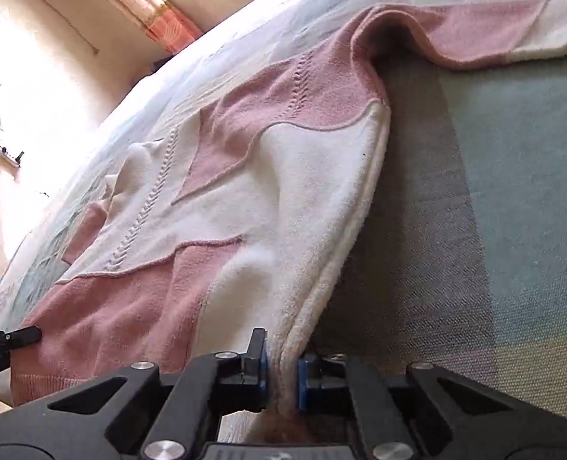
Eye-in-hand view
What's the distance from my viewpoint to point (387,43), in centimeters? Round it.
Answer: Looks like 33 cm.
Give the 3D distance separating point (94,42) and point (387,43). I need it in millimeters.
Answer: Roughly 2941 mm in a straight line.
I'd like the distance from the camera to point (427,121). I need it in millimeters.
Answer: Estimated at 260 mm.
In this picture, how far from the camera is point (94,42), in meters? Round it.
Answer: Looks like 2.48 m.
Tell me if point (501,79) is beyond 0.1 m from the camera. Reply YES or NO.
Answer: YES
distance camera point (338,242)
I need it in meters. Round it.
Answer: Roughly 0.17 m from the viewpoint.
